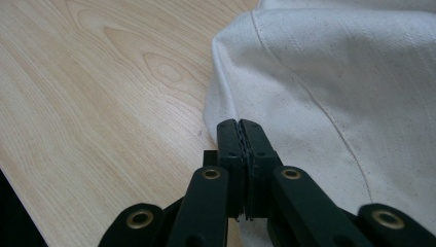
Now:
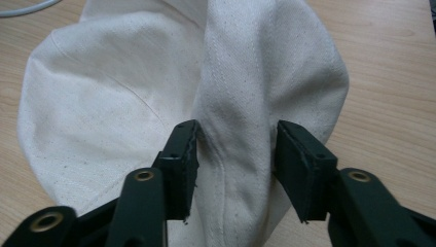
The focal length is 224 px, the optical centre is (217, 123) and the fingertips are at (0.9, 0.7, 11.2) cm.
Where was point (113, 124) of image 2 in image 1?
[301, 156]
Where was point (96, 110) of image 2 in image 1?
[285, 135]
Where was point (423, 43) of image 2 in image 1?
out of view
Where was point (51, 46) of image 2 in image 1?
[251, 34]
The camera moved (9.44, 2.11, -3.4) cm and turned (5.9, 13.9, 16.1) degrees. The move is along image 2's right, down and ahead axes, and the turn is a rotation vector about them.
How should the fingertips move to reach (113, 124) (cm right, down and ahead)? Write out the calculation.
Match in image 1: (301, 156)
Lens distortion: small
Corrected for the turn = (301, 156) rotated by (-5.9, -13.9, -16.1) degrees = (253, 161)
Parallax in x = 253 - 113 = 140 px
Pixels from centre = 253 - 217 = 36 px
Depth = (focal length · move right - pixels from centre · move ahead) / parallax = (224 · 9.44 - 36 · (-3.4)) / 140 = (2114.56 - (-122.4)) / 140 = 2236.96 / 140 = 16.0 cm
Right of the camera = (x - centre x) · depth / focal length = (113 - 217) · 16.0 / 224 = -7.4 cm
Down from the camera = (y - centre y) · depth / focal length = (124 - 123) · 16.0 / 224 = 0.1 cm
Offset = (right, down, depth) - fingertips = (-7.4, 0.1, 16.0) - (0.9, 0.7, 11.2) = (-8.3, -0.6, 4.8) cm
Between the fingers? no
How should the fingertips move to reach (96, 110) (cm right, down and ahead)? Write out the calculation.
Match in image 1: (285, 135)
Lens distortion: small
Corrected for the turn = (285, 135) rotated by (-5.9, -13.9, -16.1) degrees = (233, 146)
Parallax in x = 233 - 96 = 137 px
Pixels from centre = 233 - 217 = 16 px
Depth = (focal length · move right - pixels from centre · move ahead) / parallax = (224 · 9.44 - 16 · (-3.4)) / 137 = (2114.56 - (-54.4)) / 137 = 2168.96 / 137 = 15.8 cm
Right of the camera = (x - centre x) · depth / focal length = (96 - 217) · 15.8 / 224 = -8.5 cm
Down from the camera = (y - centre y) · depth / focal length = (110 - 123) · 15.8 / 224 = -0.9 cm
Offset = (right, down, depth) - fingertips = (-8.5, -0.9, 15.8) - (0.9, 0.7, 11.2) = (-9.4, -1.6, 4.6) cm
Between the fingers? no
